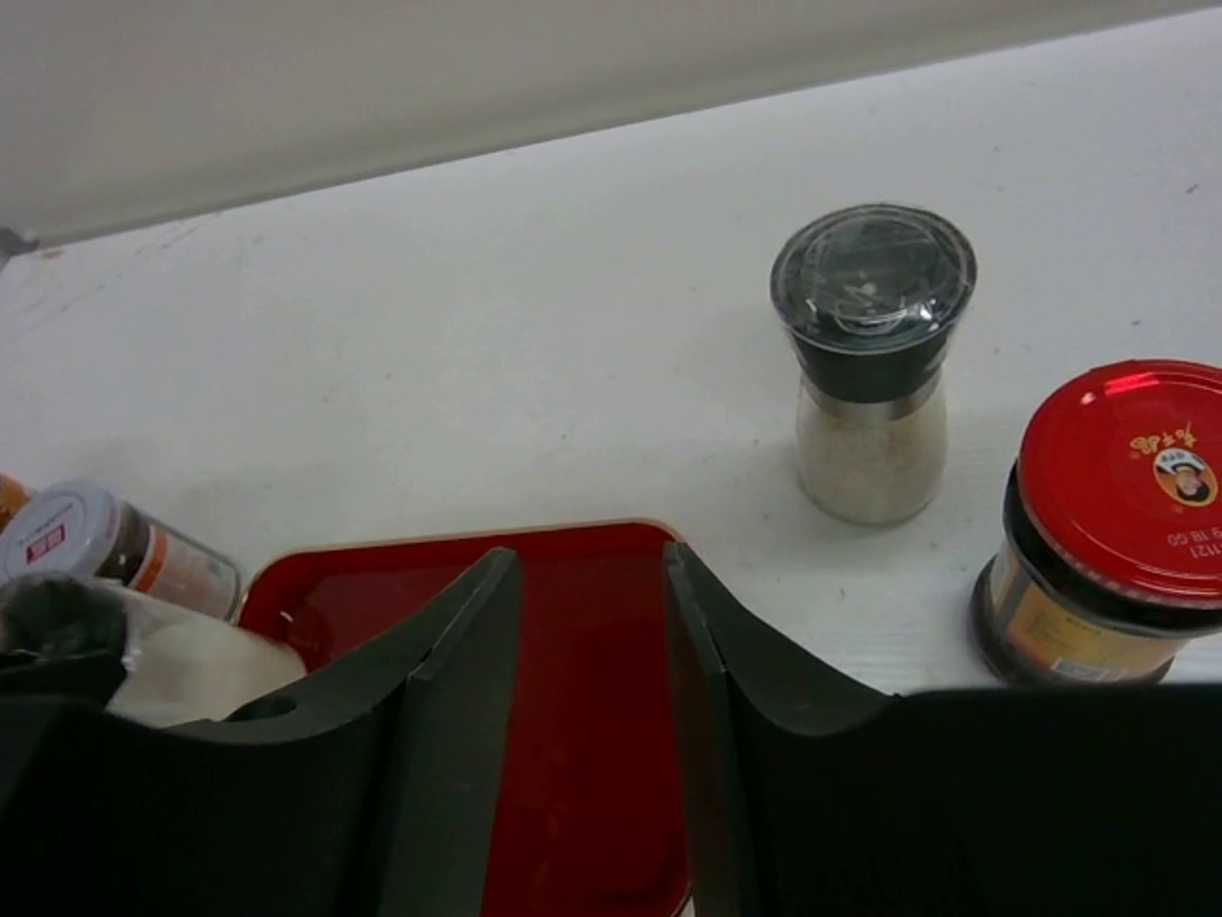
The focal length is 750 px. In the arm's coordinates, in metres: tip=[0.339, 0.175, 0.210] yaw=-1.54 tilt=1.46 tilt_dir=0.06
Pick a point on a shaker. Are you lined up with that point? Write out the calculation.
Shaker: at (871, 285)
Spot straight below the gripper: (743, 760)
Offset right in the picture ~ 0.073 m
Offset up in the picture ~ 0.108 m
Picture right, in the arm's axes = (cos(yaw), sin(yaw)) = (cos(-1.54), sin(-1.54)) = (0.031, -1.000)
Picture up, in the arm's axes = (-sin(yaw), cos(yaw)) = (1.000, 0.031)
Move = offset right * picture right + offset up * picture up = 0.073 * (0.031, -1.000) + 0.108 * (1.000, 0.031) = (0.110, -0.070) m
New position = tip + move = (0.339, 0.175) + (0.110, -0.070) = (0.449, 0.105) m
Length of the move = sqrt(0.110**2 + (-0.070)**2) = 0.130 m
Lined up (within 0.02 m)? 0.130 >= 0.02, so no
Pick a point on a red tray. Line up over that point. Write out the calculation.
Red tray: at (587, 835)
Spot straight below the gripper: (743, 760)
Offset right in the picture ~ -0.066 m
Offset up in the picture ~ -0.024 m
Picture right, in the arm's axes = (cos(yaw), sin(yaw)) = (cos(-1.54), sin(-1.54)) = (0.031, -1.000)
Picture up, in the arm's axes = (-sin(yaw), cos(yaw)) = (1.000, 0.031)
Move = offset right * picture right + offset up * picture up = -0.066 * (0.031, -1.000) + (-0.024) * (1.000, 0.031) = (-0.026, 0.065) m
New position = tip + move = (0.339, 0.175) + (-0.026, 0.065) = (0.313, 0.240) m
Length of the move = sqrt((-0.026)**2 + 0.065**2) = 0.070 m
Lined up before moving (within 0.02 m)? 0.070 >= 0.02, so no
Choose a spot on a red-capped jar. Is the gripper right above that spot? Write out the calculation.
Red-capped jar: at (1100, 583)
Spot straight below the gripper: (743, 760)
Offset right in the picture ~ 0.106 m
Offset up in the picture ~ 0.006 m
Picture right, in the arm's axes = (cos(yaw), sin(yaw)) = (cos(-1.54), sin(-1.54)) = (0.031, -1.000)
Picture up, in the arm's axes = (-sin(yaw), cos(yaw)) = (1.000, 0.031)
Move = offset right * picture right + offset up * picture up = 0.106 * (0.031, -1.000) + 0.006 * (1.000, 0.031) = (0.009, -0.106) m
New position = tip + move = (0.339, 0.175) + (0.009, -0.106) = (0.348, 0.069) m
Length of the move = sqrt(0.009**2 + (-0.106)**2) = 0.106 m
Lined up (within 0.02 m)? 0.106 >= 0.02, so no
